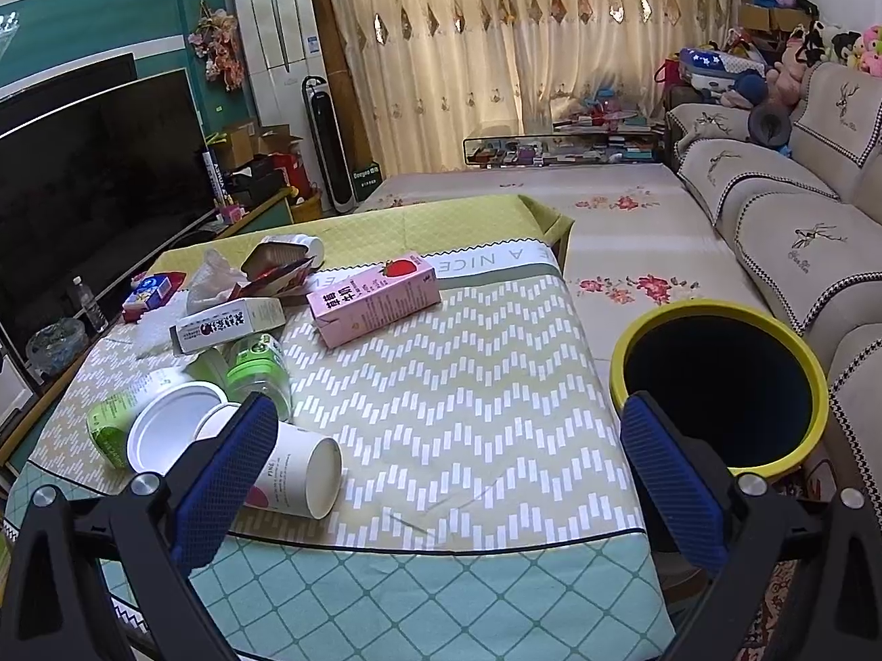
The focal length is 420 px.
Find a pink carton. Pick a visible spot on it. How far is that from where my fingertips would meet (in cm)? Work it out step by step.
Where the fingertips would meet: pixel (452, 396), depth ~ 12.9 cm
Pink carton: pixel (371, 300), depth ~ 37.7 cm
Forward = object depth - fingertip depth = 37.7 - 12.9 = 24.8 cm
Right of the fingertips ~ -7.2 cm
Down from the fingertips ~ -1.9 cm
Distance = sqrt(forward**2 + right**2 + down**2) = sqrt(24.8**2 + (-7.2)**2 + (-1.9)**2) = 25.9 cm
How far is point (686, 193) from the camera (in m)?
1.836
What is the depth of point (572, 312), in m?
0.375
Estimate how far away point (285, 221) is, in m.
2.290
